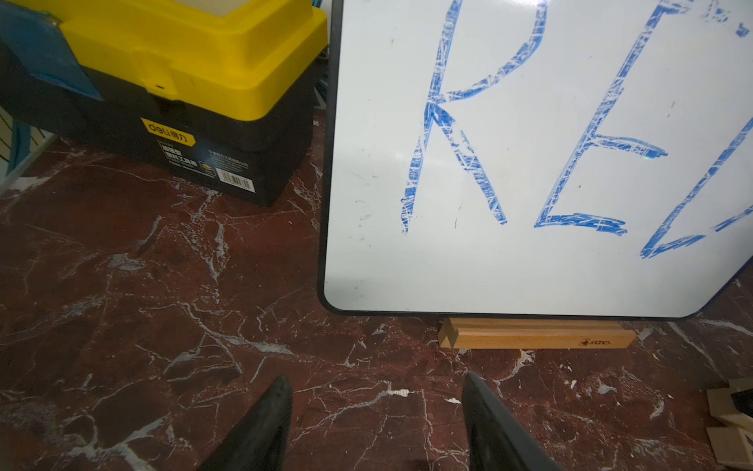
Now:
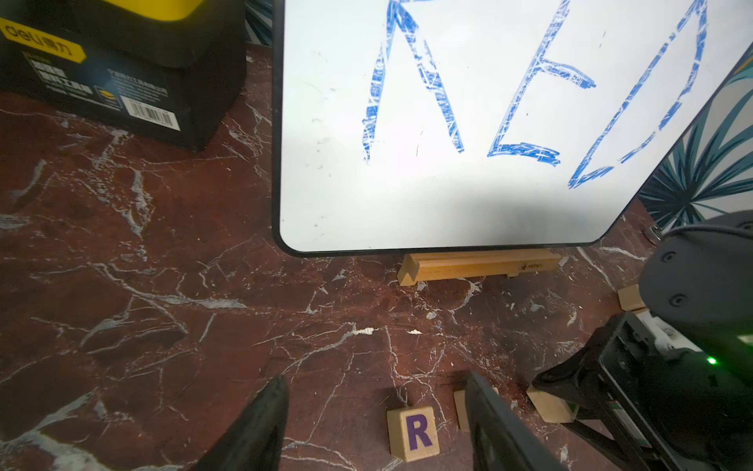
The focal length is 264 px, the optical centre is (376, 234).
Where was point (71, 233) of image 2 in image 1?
[170, 276]
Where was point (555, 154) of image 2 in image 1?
[620, 224]
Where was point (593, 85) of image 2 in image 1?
[664, 154]
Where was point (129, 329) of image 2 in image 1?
[199, 363]
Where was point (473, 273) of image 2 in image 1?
[521, 345]
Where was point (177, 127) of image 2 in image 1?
[253, 190]
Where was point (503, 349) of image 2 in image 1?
[559, 436]
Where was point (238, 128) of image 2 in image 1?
[301, 185]
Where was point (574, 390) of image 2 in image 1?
out of view
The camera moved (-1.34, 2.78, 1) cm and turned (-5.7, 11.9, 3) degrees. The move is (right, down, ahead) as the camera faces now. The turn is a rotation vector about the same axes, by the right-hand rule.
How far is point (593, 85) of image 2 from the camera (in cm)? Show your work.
In image 1: (664, 154)
Lens distortion: small, but non-square pixels can throw off triangulation
Depth ≈ 21.2 cm
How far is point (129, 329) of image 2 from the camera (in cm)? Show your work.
In image 1: (199, 363)
Lens distortion: small, but non-square pixels can throw off triangulation
Depth ≈ 19.3 cm
